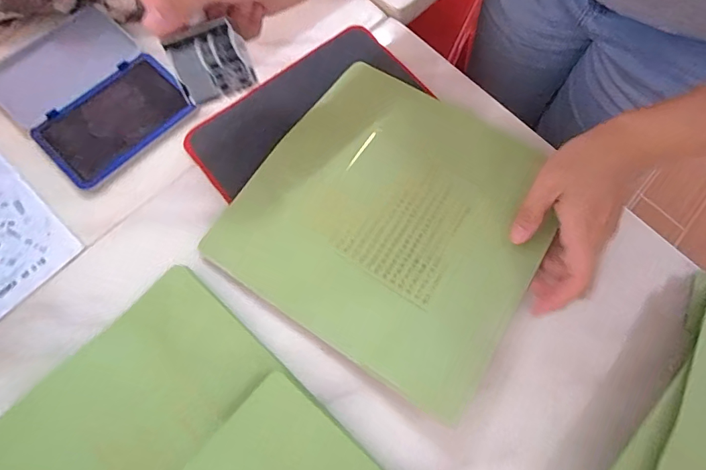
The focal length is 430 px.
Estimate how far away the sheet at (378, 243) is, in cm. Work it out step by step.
Endpoints: (280, 141), (517, 308)
Real span ≈ 24.0 cm
Apparent span = √((517 − 280)² + (308 − 141)²) = 290 px
Depth = focal length × real span / apparent span = 430 × 24.0 / 290 = 35.6 cm
